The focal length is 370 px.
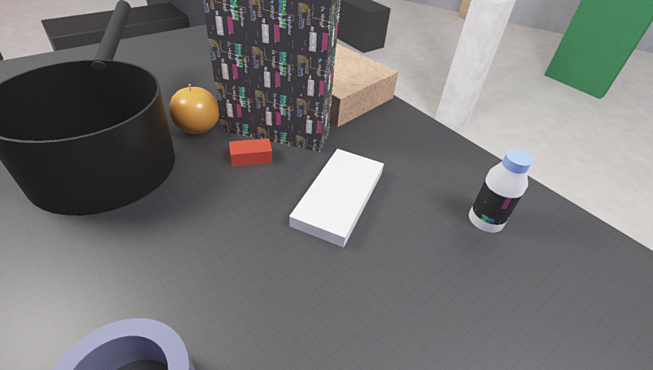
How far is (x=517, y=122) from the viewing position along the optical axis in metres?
1.885

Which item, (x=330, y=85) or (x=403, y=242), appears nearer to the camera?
(x=403, y=242)

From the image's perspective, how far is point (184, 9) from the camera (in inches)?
63.39

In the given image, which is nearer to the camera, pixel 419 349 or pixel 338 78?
pixel 419 349

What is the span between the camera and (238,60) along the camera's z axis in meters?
0.526

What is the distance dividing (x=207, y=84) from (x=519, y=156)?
0.570 metres

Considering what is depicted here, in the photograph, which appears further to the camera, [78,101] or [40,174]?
[78,101]

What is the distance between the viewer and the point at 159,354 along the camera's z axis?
33.4 centimetres

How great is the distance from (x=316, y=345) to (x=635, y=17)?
2402 mm

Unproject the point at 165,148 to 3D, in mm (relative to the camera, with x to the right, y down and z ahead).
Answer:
(-220, -50, 511)

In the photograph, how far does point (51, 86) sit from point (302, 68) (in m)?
0.354

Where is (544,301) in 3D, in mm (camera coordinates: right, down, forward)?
(249, 132, 424)

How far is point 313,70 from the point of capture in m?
0.507

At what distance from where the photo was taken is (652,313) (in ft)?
1.384

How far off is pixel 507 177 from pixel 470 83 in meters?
1.323

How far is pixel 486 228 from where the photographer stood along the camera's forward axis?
49.3 centimetres

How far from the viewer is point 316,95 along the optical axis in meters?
0.532
